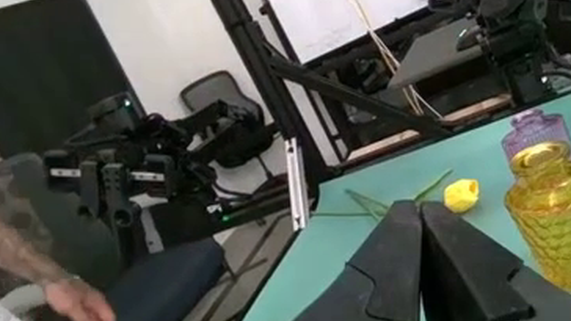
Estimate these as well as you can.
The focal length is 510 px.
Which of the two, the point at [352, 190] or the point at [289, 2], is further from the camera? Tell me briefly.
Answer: The point at [289, 2], I'd say.
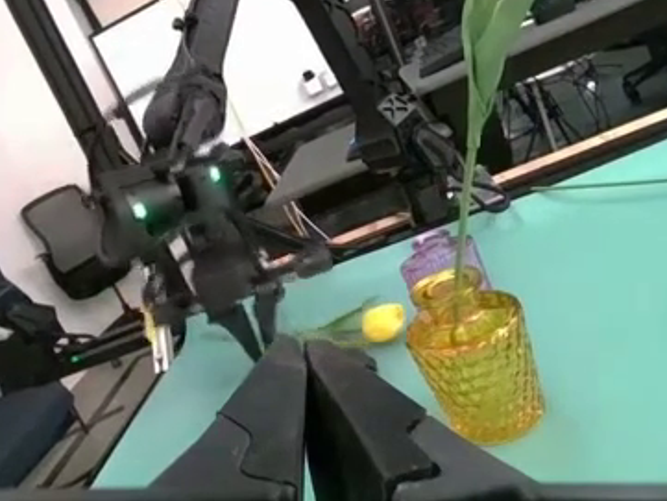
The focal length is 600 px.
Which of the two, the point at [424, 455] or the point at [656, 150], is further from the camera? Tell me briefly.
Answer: The point at [656, 150], I'd say.
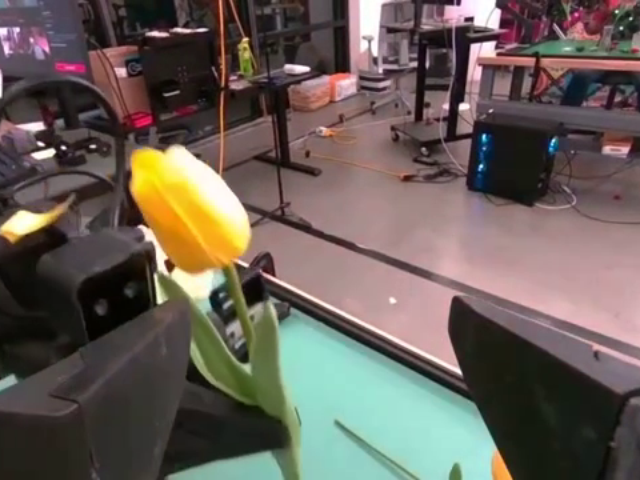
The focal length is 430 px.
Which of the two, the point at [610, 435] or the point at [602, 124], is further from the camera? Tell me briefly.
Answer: The point at [602, 124], I'd say.
